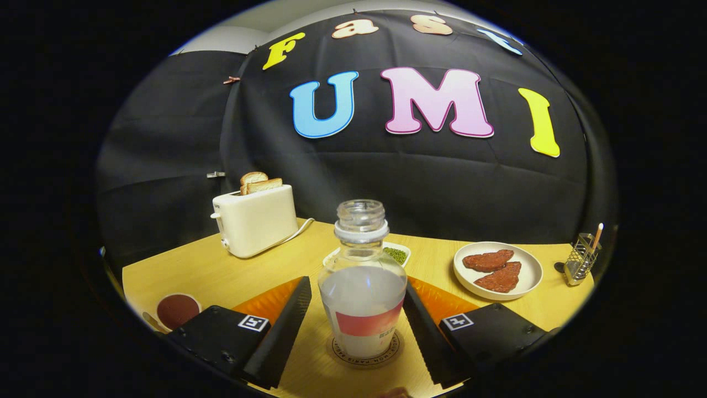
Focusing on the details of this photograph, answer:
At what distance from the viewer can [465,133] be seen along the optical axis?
0.419 metres

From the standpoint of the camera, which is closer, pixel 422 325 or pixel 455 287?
pixel 422 325

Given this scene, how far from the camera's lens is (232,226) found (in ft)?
1.064

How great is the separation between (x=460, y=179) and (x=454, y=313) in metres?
0.484

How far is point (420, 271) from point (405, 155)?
1.251 ft

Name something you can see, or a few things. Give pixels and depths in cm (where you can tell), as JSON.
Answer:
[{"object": "round coaster", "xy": [340, 352]}, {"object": "wire holder", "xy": [581, 260]}, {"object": "white toaster", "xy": [256, 218], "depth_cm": 36.6}, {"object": "white cup", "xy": [177, 310]}, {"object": "orange mat", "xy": [270, 300], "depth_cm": 9.7}]

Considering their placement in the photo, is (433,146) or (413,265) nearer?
(413,265)

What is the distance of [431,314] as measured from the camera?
81mm

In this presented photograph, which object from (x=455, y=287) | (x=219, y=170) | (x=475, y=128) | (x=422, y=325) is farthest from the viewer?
(x=219, y=170)

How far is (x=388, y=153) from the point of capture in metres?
0.529

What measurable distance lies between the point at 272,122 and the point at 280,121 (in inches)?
2.41

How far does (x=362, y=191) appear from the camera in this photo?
0.594 m

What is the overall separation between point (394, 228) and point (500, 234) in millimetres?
366

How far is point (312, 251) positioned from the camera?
15.70 inches

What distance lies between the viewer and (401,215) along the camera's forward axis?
0.562 m

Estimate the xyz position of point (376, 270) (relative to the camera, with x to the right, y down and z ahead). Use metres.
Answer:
(0.011, 0.043, 0.099)

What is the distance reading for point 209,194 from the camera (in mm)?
767

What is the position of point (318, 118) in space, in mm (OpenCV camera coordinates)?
(-145, -374, 585)
